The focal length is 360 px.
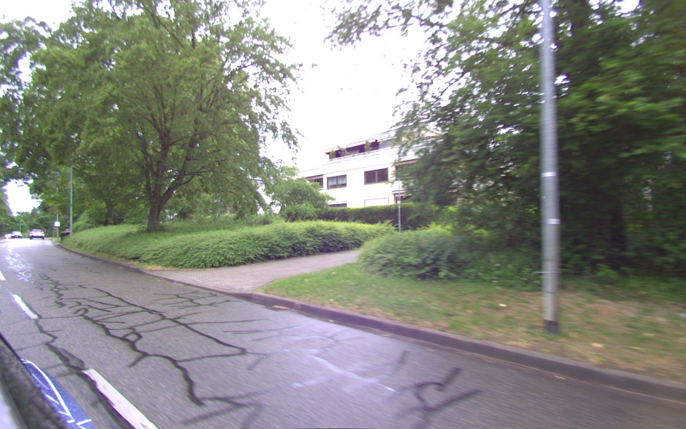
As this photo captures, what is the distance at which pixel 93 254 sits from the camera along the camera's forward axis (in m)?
18.3

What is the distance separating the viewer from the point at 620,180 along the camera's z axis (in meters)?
5.48

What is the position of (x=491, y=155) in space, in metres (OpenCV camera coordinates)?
(2.82, -1.03, 6.54)

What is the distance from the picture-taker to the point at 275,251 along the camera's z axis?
14.0m

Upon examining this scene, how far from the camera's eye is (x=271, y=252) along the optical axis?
13966 mm

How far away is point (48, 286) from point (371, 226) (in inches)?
560

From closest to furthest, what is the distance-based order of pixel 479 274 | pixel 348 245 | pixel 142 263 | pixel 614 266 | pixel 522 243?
pixel 614 266 → pixel 479 274 → pixel 522 243 → pixel 142 263 → pixel 348 245

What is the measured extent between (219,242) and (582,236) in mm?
11177

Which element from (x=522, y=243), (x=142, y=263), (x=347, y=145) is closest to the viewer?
(x=522, y=243)

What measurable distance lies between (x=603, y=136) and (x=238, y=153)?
14454mm

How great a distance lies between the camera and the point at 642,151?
4935 millimetres

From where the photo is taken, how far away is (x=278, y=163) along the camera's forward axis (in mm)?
18327

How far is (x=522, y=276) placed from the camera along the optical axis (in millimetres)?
6690

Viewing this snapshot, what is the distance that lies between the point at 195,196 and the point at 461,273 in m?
25.1

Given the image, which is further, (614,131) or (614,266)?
(614,266)

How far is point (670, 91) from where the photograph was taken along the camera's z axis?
5.00 metres

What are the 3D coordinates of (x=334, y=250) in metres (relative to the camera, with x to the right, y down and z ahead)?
(-0.13, 1.70, 16.55)

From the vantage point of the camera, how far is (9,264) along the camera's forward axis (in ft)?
49.5

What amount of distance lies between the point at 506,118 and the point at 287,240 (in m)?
10.5

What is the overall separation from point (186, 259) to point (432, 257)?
8.78 meters

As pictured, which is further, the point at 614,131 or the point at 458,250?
the point at 458,250

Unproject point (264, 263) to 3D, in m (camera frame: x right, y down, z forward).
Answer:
(-2.82, 1.86, 13.68)
